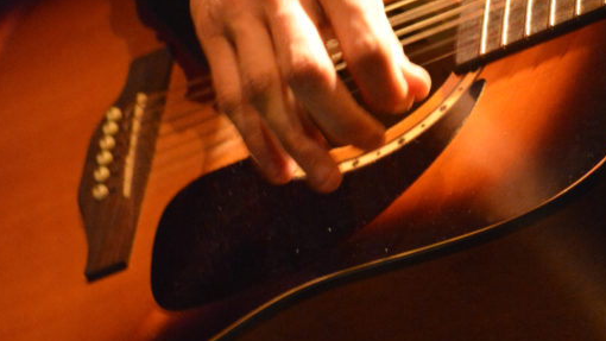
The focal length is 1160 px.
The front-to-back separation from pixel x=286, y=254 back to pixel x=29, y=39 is 21 centimetres.
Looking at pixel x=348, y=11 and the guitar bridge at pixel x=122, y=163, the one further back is the guitar bridge at pixel x=122, y=163.
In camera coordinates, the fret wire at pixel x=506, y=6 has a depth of 70 centimetres.
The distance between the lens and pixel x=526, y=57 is 68 centimetres.
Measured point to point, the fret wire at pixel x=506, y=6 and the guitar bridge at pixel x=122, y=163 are 29 centimetres apart.
